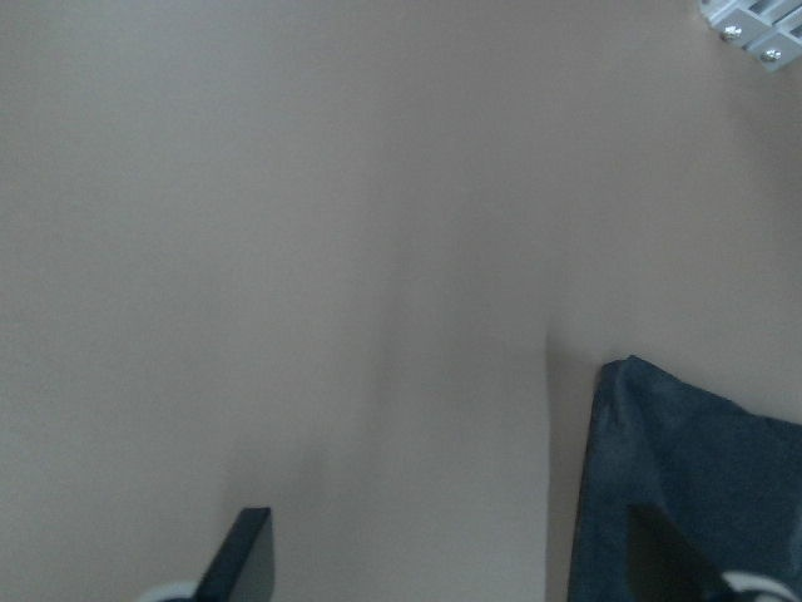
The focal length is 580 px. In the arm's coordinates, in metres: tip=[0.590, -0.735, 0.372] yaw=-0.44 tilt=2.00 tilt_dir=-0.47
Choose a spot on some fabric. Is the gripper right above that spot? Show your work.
Fabric: pixel (672, 445)
Spot straight below the gripper: (449, 511)
Gap right in the picture ≈ 0.135 m
Gap up in the picture ≈ 0.015 m
Picture right, in the arm's axes = (cos(yaw), sin(yaw)) = (cos(-0.44), sin(-0.44)) = (0.905, -0.426)
Picture up, in the arm's axes = (-sin(yaw), cos(yaw)) = (0.426, 0.905)
Move = gap right · picture right + gap up · picture up = 0.135 · (0.905, -0.426) + 0.015 · (0.426, 0.905) = (0.129, -0.044) m
Target = tip + move = (0.590, -0.735) + (0.129, -0.044) = (0.719, -0.779) m
Length of the move = √(0.129² + (-0.044)²) = 0.136 m
Lined up (within 0.02 m)? 0.136 ≥ 0.02, so no
